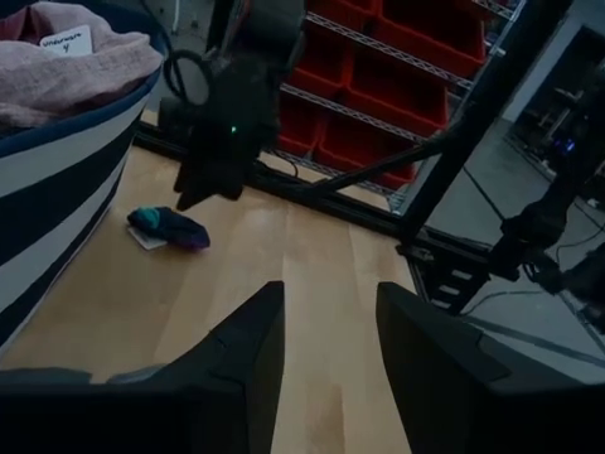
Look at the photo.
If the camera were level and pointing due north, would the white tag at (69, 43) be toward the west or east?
West
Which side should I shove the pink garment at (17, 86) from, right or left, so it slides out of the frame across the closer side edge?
Right
